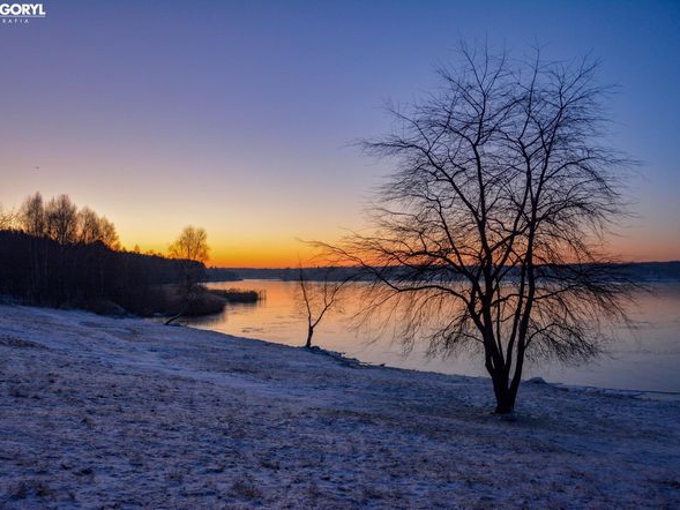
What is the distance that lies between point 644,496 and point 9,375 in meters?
11.8

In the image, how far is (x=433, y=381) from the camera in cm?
1979

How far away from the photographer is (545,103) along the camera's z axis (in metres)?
12.6

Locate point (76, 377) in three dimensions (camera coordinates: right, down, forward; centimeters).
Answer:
(-602, 281, 1125)

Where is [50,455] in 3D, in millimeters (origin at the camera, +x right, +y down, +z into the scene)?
(-3615, 2500, 6132)

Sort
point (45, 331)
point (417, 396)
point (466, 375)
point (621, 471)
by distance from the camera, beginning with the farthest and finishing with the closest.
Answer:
point (466, 375) > point (45, 331) > point (417, 396) > point (621, 471)

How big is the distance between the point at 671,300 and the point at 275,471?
78.2 meters

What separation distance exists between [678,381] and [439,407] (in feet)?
48.1

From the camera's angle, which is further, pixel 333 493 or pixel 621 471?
pixel 621 471

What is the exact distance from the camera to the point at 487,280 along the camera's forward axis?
1317 cm

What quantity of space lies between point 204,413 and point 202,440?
1984 mm

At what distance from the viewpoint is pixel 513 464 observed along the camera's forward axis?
8655 mm

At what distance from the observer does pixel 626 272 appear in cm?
1222

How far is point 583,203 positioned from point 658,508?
24.1ft

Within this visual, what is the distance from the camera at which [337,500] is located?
19.8 ft

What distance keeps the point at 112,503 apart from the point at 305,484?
93.1 inches

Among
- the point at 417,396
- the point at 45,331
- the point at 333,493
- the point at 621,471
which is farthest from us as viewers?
the point at 45,331

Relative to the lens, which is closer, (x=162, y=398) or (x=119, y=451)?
(x=119, y=451)

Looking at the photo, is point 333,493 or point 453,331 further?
point 453,331

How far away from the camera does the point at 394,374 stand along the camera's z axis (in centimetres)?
2176

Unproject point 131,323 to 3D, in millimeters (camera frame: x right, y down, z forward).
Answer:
(-13887, 4571, 32761)

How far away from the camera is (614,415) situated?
49.9ft

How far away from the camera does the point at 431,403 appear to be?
607 inches
